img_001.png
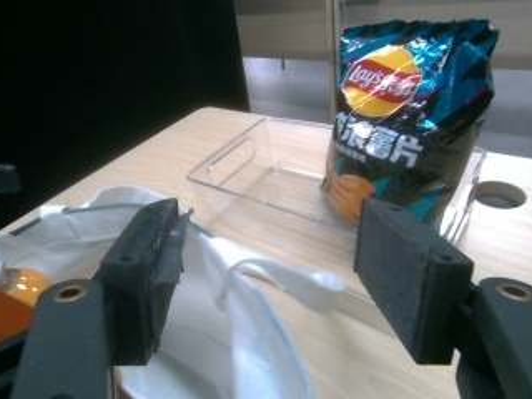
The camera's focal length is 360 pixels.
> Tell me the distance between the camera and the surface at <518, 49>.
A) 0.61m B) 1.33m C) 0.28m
B)
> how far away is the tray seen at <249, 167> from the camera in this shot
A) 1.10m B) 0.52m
B)
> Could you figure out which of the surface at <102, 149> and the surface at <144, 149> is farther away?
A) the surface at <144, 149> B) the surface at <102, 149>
B)
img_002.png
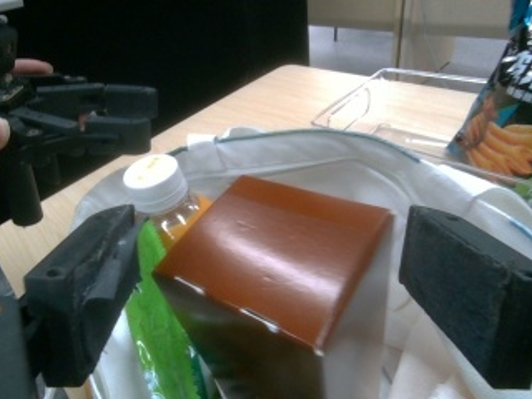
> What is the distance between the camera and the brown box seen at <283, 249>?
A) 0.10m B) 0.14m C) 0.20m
A)
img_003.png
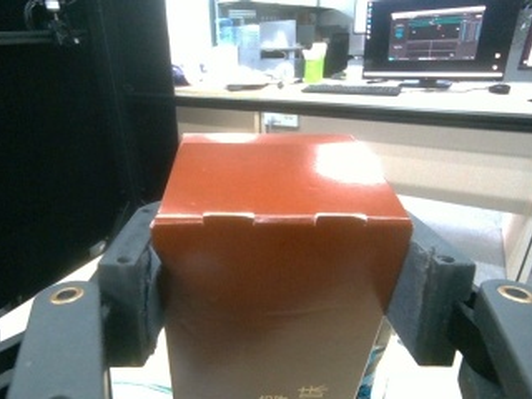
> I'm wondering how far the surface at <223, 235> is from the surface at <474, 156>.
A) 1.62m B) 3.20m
A)
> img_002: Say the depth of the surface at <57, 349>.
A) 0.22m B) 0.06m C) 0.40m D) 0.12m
B)
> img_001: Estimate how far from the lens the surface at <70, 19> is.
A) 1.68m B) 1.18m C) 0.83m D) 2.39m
B)
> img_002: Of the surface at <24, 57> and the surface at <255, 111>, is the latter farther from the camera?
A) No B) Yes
A)
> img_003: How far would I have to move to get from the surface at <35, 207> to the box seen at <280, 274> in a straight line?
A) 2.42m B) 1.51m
B)
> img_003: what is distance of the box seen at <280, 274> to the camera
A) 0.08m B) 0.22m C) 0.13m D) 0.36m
A)
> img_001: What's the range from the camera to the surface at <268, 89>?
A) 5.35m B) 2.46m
B)
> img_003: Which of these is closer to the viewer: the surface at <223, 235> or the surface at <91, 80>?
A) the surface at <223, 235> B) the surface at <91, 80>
A)
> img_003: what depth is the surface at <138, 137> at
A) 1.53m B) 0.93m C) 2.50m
A)
